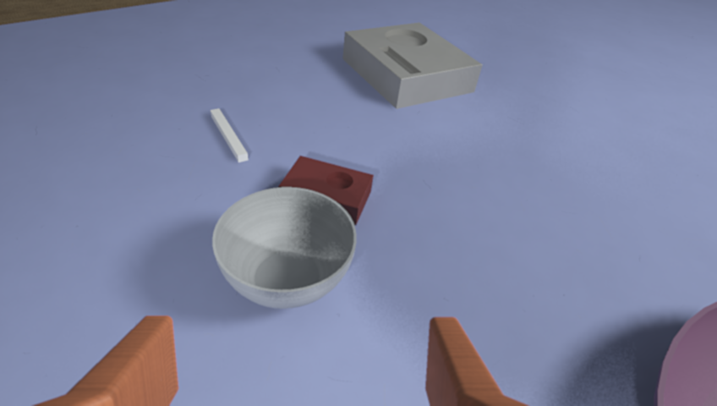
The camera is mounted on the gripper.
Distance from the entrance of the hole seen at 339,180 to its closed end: 0.6 cm
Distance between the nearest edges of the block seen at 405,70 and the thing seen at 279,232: 19.7 cm
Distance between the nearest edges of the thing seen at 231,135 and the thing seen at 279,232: 9.1 cm
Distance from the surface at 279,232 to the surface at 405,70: 23.5 cm
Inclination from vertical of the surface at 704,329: 35 degrees
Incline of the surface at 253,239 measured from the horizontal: 55 degrees
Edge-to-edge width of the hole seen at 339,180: 2.0 cm
